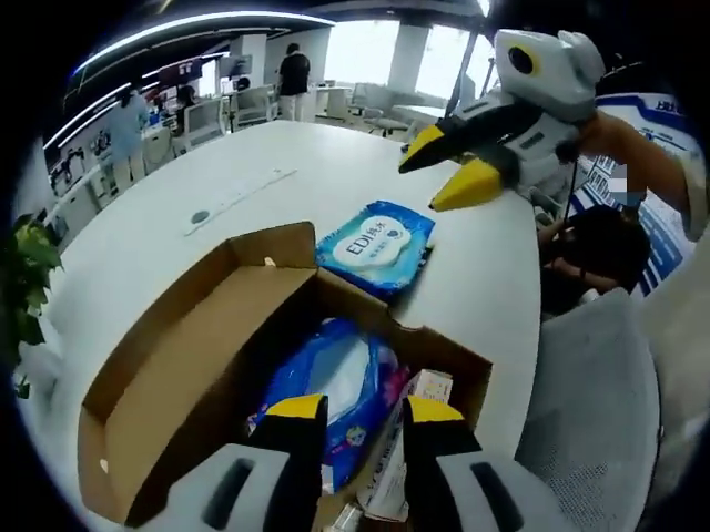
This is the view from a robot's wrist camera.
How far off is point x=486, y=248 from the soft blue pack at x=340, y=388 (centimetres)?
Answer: 35.3 cm
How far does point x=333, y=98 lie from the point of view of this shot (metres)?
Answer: 3.188 m
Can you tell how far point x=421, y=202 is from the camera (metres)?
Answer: 0.440 m
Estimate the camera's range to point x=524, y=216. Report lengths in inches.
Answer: 20.1 in
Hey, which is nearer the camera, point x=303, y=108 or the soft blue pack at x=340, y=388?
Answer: the soft blue pack at x=340, y=388
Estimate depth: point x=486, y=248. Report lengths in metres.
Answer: 0.379 m
